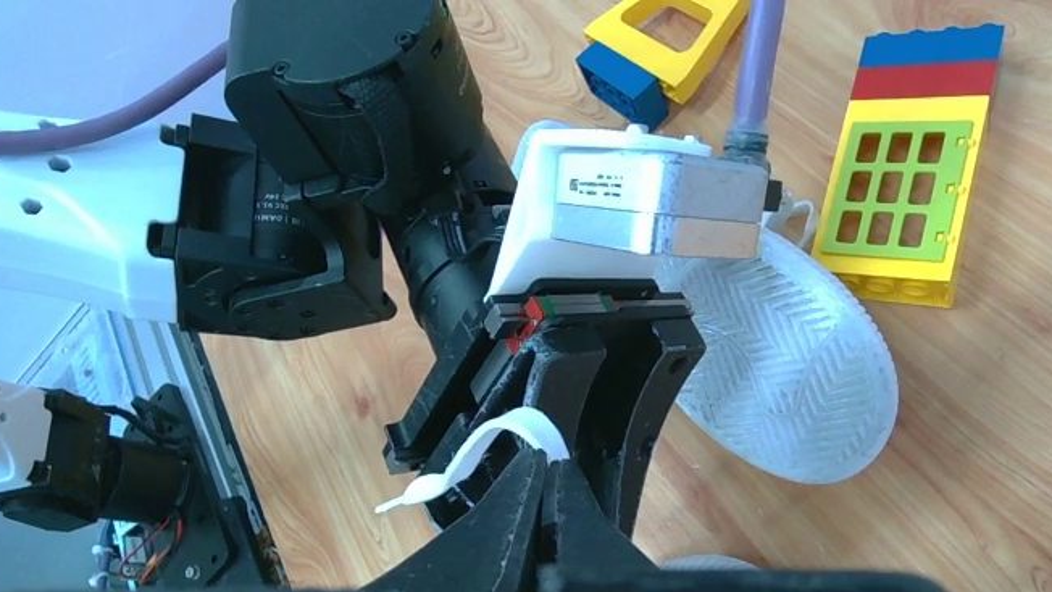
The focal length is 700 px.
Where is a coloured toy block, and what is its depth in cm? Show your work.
Location: (618, 79)
Edges: (580, 57), (667, 115)
Span in the image = √((667 - 580)² + (115 - 57)²) = 105 px
Physical span ≈ 6.9 cm
Distance = focal length × physical span / span in the image = 700 × 6.9 / 105 = 46.0 cm
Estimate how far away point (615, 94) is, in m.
0.443
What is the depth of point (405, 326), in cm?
50.5
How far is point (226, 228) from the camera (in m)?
0.249
